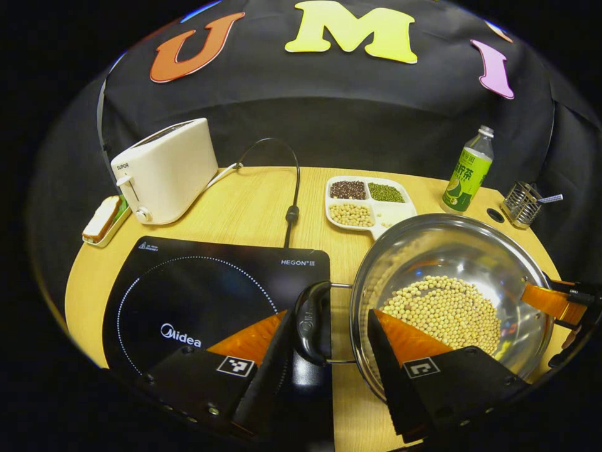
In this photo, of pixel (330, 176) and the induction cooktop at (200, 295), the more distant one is pixel (330, 176).
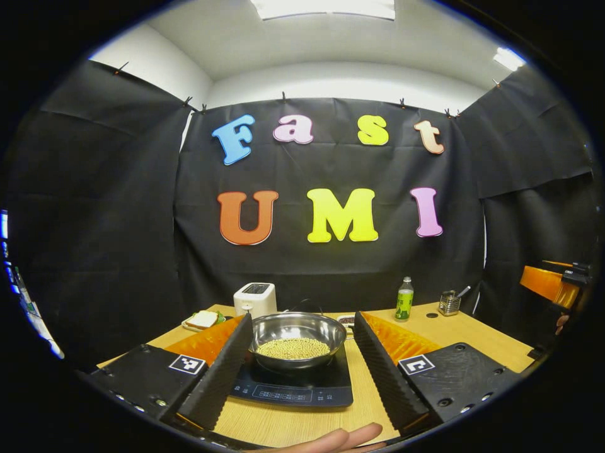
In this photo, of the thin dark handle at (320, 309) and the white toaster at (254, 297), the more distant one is the thin dark handle.
